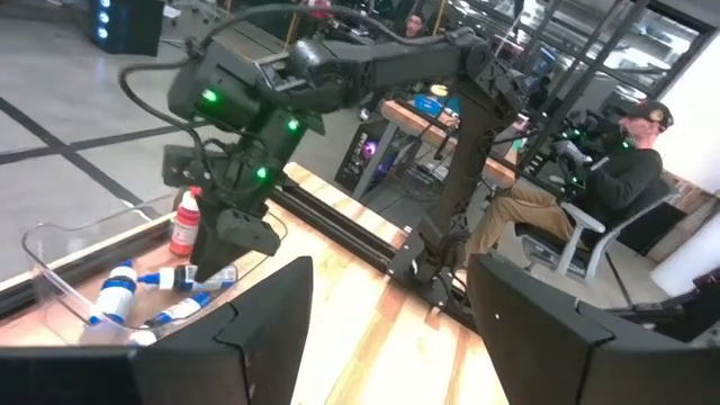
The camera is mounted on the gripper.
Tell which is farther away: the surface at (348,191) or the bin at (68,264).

the surface at (348,191)

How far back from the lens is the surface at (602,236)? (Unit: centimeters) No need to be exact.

~217 cm

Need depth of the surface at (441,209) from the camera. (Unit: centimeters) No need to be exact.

~62 cm

